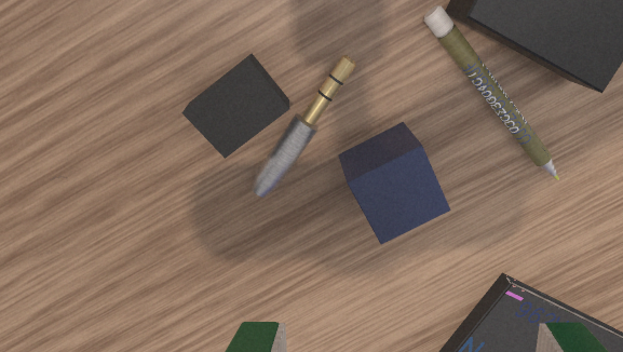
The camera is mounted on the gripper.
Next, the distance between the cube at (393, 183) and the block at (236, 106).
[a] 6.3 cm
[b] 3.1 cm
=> [a] 6.3 cm
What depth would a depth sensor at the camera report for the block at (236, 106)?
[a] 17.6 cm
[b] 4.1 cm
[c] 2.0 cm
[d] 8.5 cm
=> [a] 17.6 cm
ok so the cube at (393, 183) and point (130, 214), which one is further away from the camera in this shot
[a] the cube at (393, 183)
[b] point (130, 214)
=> [b] point (130, 214)
